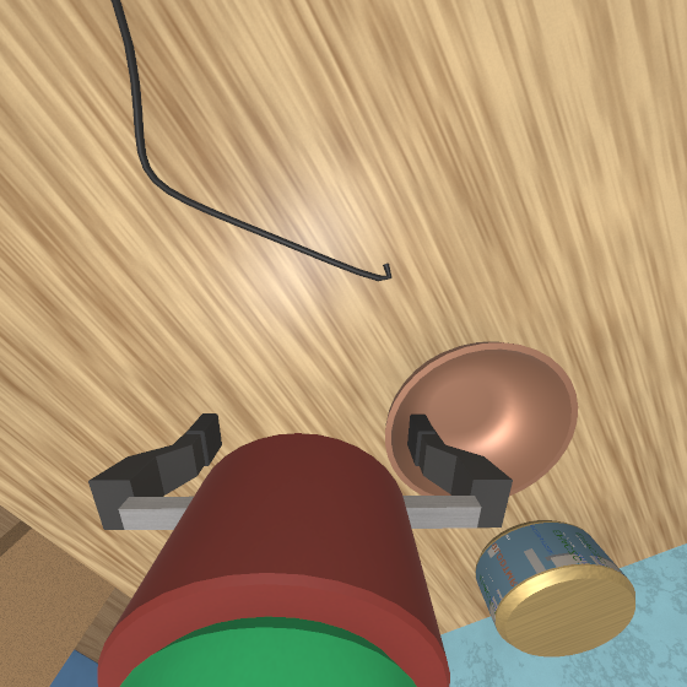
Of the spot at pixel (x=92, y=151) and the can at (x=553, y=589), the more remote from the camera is the can at (x=553, y=589).
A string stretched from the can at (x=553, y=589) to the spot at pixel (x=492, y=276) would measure 7.1 inches.
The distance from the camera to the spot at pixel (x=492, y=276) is 5.2 inches.
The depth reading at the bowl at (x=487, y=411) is 6.0 inches.
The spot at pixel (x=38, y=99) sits 4.2 inches from the camera.
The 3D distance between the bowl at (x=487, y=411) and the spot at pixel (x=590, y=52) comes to 6.2 inches.
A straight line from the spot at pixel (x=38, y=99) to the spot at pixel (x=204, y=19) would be 2.9 inches long.
